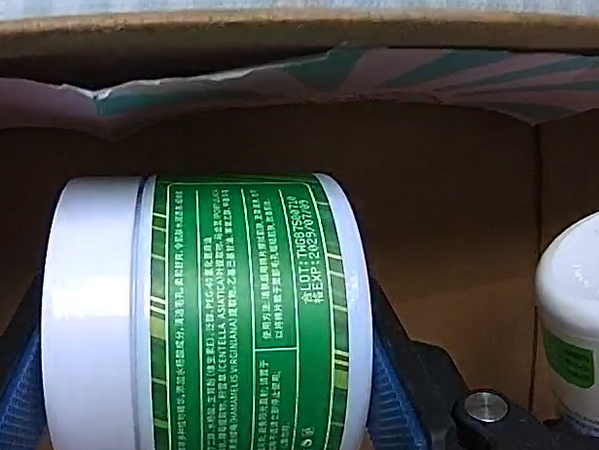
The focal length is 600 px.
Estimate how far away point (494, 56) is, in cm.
11.0
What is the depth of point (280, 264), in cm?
9.9
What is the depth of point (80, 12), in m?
0.18
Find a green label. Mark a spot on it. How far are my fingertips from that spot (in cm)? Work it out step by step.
Where the fingertips would meet: at (209, 295), depth ~ 13.1 cm
Green label: at (248, 300), depth ~ 9.5 cm
Forward = object depth - fingertip depth = 9.5 - 13.1 = -3.6 cm
Right of the fingertips ~ 0.6 cm
Down from the fingertips ~ -0.9 cm
Straight-line distance = sqrt(forward**2 + right**2 + down**2) = sqrt((-3.6)**2 + 0.6**2 + (-0.9)**2) = 3.8 cm
